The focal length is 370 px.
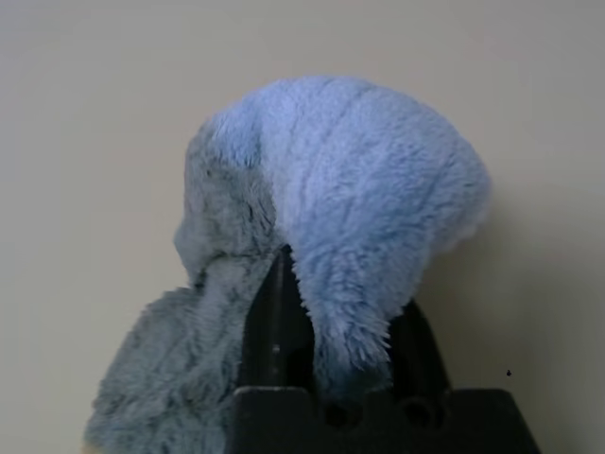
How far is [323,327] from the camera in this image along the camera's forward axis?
0.078 meters

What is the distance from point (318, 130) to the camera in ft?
0.290

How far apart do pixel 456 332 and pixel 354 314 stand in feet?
0.271

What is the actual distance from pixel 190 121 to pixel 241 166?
0.388 feet

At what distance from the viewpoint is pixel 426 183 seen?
0.261 ft

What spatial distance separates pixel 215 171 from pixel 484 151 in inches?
4.50

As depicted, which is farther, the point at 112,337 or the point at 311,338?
the point at 112,337

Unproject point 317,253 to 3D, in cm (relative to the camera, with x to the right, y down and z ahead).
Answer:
(0.4, 0.6, 8.1)

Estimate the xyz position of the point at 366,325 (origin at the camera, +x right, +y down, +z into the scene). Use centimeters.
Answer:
(1.4, 2.0, 7.6)

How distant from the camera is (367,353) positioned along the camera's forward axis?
0.076m

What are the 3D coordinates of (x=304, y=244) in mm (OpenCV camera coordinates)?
(2, 4, 82)

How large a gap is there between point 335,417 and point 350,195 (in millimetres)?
43

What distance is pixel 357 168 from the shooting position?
0.081 meters

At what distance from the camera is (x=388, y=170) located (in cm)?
7.9

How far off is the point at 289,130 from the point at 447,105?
110mm

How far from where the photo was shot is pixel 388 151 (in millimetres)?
80

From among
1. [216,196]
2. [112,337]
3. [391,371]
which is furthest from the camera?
[112,337]

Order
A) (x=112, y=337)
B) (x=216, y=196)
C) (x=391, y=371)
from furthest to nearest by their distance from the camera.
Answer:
(x=112, y=337), (x=216, y=196), (x=391, y=371)

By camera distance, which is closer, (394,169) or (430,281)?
(394,169)

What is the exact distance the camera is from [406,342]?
3.07 inches

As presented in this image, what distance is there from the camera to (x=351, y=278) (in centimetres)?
7.8

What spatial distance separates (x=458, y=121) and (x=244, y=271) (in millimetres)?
119

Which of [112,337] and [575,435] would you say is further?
[112,337]
